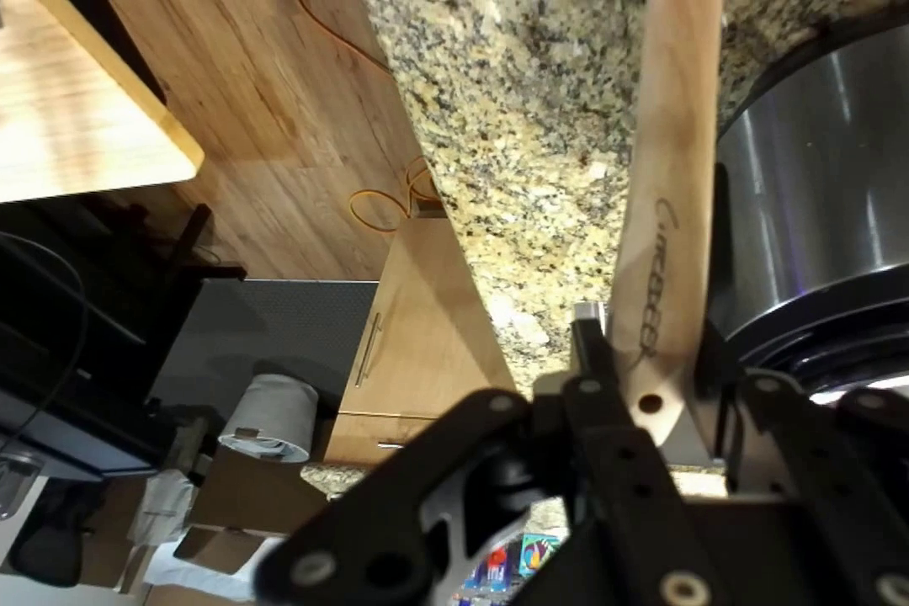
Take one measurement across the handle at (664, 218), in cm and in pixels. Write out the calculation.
Real span ≈ 2.0 cm
Edges: (625, 214), (710, 224)
Span in the image = √((710 - 625)² + (224 - 214)²) = 86 px
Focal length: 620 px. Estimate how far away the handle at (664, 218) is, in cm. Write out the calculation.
Distance from the camera = focal length × real span / span in the image = 620 × 2.0 / 86 = 14.4 cm
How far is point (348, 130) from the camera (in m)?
1.672
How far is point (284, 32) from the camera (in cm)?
143.2
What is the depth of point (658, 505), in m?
0.086
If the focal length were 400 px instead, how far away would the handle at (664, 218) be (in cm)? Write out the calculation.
Distance from the camera = focal length × real span / span in the image = 400 × 2.0 / 86 = 9.3 cm
